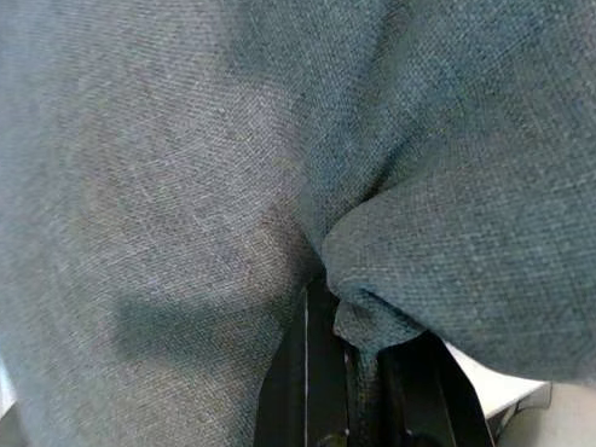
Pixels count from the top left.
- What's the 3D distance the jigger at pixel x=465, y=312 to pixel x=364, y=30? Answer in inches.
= Not in frame.
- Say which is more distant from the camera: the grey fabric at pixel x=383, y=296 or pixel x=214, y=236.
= pixel x=214, y=236
